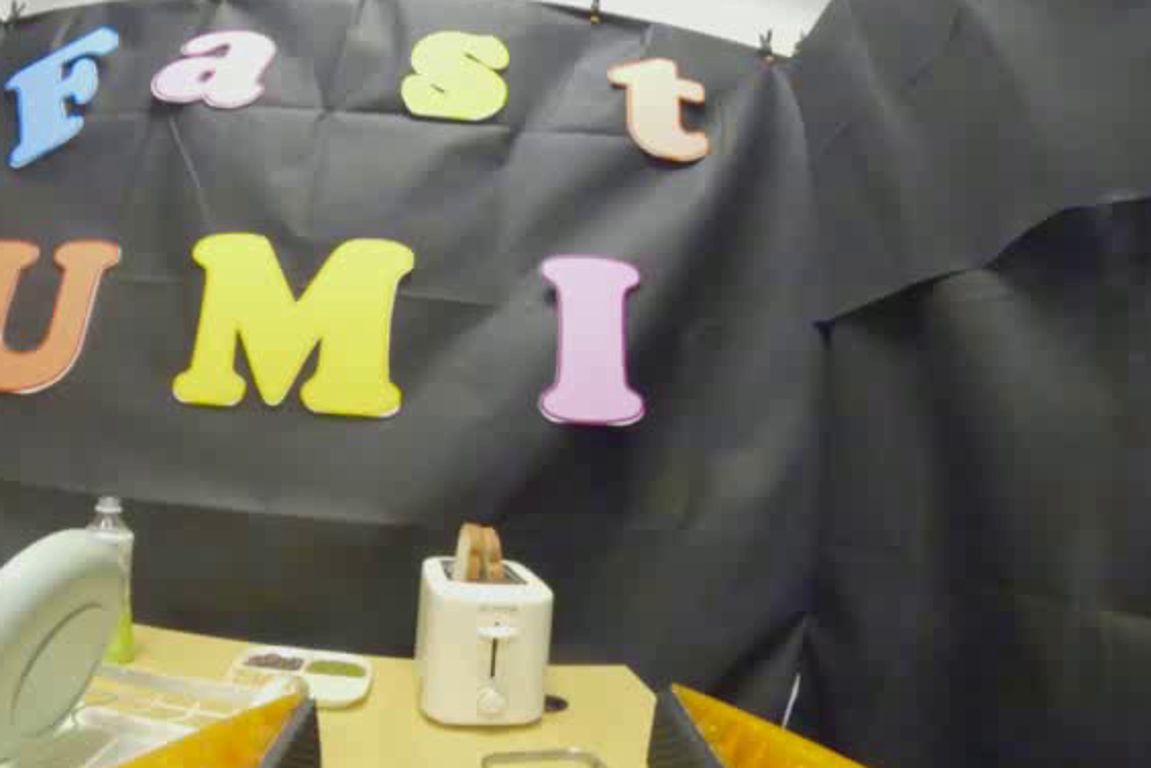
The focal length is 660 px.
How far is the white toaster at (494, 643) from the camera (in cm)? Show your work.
True size ≈ 12.6 cm
Opposite edges: (416, 638), (548, 647)
Apparent size = √((548 − 416)² + (647 − 638)²) = 132 px
Distance from the camera = focal length × true size ÷ apparent size = 660 × 12.6 ÷ 132 = 63.0 cm
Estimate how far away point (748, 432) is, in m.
0.98
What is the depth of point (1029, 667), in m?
0.49
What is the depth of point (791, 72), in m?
1.01
